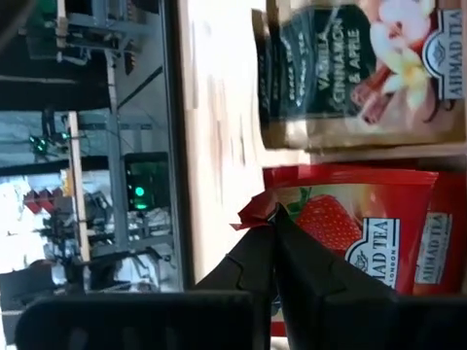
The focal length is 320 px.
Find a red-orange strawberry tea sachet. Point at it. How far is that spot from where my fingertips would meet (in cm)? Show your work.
Where the fingertips would meet: at (275, 233), depth ≈ 11.0 cm
Red-orange strawberry tea sachet: at (357, 205), depth ≈ 11.0 cm
Ahead = object depth - fingertip depth = 11.0 - 11.0 = 0.0 cm
Right of the fingertips ≈ 2.9 cm
Down from the fingertips ≈ -0.9 cm
Total distance = √(ahead² + right² + down²) = √(0.0² + 2.9² + (-0.9)²) = 3.0 cm
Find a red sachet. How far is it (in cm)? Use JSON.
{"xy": [444, 251], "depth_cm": 12.2}
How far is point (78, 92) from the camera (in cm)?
342.2
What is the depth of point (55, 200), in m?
2.924
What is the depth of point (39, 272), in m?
2.600
